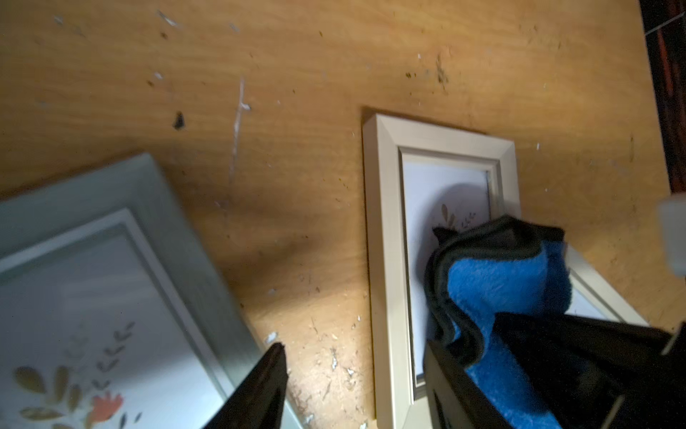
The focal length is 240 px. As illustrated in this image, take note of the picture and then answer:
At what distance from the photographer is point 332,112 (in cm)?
16.8

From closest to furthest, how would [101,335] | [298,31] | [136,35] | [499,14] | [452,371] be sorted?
[452,371]
[101,335]
[136,35]
[298,31]
[499,14]

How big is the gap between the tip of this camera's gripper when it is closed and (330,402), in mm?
84

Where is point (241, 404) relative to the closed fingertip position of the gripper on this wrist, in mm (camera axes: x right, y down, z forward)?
(-29, -3, -31)

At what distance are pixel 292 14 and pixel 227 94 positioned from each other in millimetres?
71

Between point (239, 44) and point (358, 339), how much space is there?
0.19 m

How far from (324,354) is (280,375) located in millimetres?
64

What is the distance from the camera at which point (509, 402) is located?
149 mm

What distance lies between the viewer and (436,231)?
18.1 centimetres

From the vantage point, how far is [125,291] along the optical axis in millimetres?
107

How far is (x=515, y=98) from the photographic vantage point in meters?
0.26

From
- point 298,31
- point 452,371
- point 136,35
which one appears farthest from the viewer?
point 298,31

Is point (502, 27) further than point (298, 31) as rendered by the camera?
Yes

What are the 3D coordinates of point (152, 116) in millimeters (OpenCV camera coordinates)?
(-103, -49, 126)

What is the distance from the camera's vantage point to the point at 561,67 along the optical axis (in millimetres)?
300

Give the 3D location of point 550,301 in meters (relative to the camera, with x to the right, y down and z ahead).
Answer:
(0.142, 0.057, 0.168)

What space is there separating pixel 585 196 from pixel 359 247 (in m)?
0.32

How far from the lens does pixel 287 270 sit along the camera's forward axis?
148 mm

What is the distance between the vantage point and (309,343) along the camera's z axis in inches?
5.91

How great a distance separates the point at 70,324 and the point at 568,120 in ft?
1.52

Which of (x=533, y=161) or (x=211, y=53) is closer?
(x=211, y=53)

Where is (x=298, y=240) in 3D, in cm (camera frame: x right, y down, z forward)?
(-3.1, 1.5, 15.1)

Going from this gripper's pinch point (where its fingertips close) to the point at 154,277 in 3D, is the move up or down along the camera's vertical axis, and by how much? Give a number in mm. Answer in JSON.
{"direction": "up", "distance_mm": 23}

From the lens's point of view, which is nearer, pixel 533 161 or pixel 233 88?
pixel 233 88

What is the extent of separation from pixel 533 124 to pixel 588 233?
152 millimetres

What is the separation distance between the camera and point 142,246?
11.0cm

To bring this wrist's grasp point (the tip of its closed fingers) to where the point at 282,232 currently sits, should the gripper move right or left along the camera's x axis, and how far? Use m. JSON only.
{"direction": "left", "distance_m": 0.040}
